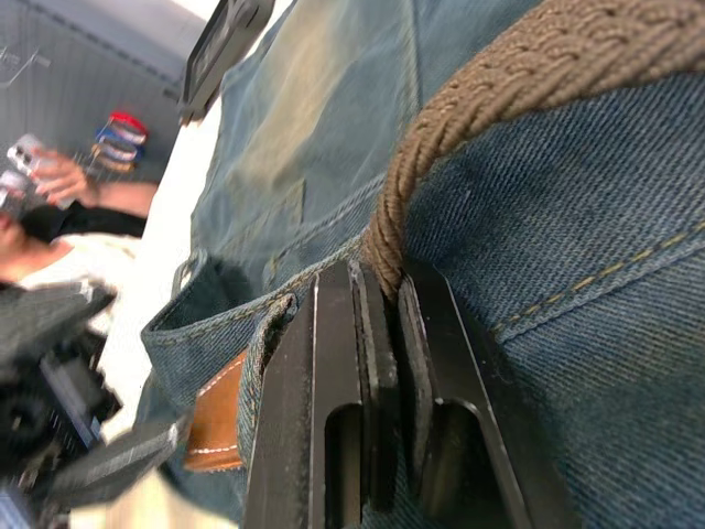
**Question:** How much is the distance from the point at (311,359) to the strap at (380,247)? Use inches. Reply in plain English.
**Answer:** The distance separating the point at (311,359) and the strap at (380,247) is roughly 1.2 in.

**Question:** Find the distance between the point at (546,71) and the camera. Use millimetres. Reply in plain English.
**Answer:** In this image, the depth of the point at (546,71) is roughly 66 mm.

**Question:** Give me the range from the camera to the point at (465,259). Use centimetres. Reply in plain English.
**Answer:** The z-distance from the camera to the point at (465,259) is 9.3 cm.

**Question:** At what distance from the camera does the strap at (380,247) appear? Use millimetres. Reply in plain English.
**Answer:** Measured from the camera, the strap at (380,247) is 85 mm away.

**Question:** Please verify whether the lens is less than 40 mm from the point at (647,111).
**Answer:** No

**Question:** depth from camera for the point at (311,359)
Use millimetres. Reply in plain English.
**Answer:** From the viewpoint of this photo, the point at (311,359) is 63 mm away.

